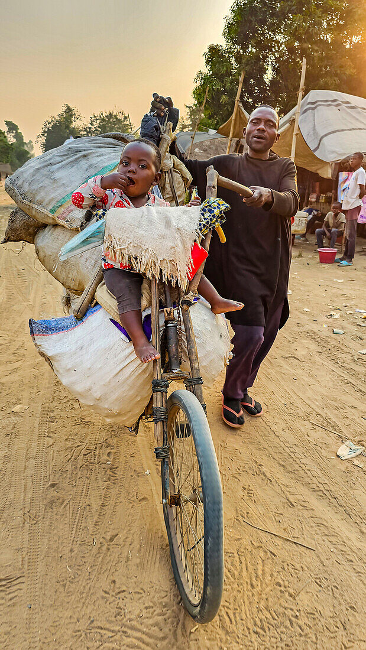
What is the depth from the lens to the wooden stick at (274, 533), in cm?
203.9
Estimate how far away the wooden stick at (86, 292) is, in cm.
207.4
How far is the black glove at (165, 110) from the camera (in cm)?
225.2
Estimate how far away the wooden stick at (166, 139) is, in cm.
210.0
